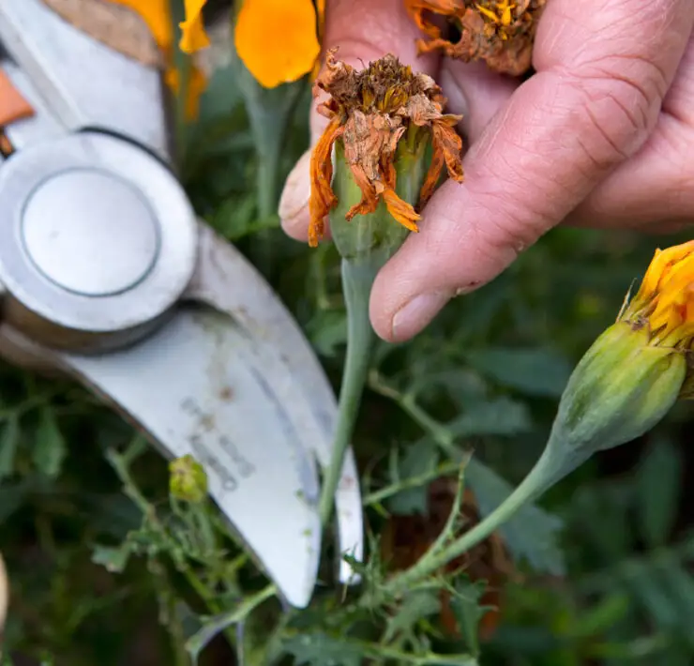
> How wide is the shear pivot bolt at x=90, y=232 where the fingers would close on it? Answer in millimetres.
I'd say 20 millimetres.
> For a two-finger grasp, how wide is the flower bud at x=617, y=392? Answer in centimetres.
Maybe 1.3 centimetres.
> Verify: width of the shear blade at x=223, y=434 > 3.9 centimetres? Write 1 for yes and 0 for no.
0
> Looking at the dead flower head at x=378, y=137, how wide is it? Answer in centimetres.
The dead flower head at x=378, y=137: about 2.6 centimetres.
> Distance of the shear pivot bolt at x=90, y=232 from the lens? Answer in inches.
8.7 inches, roughly.
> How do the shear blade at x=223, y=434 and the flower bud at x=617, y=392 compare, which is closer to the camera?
That's the flower bud.
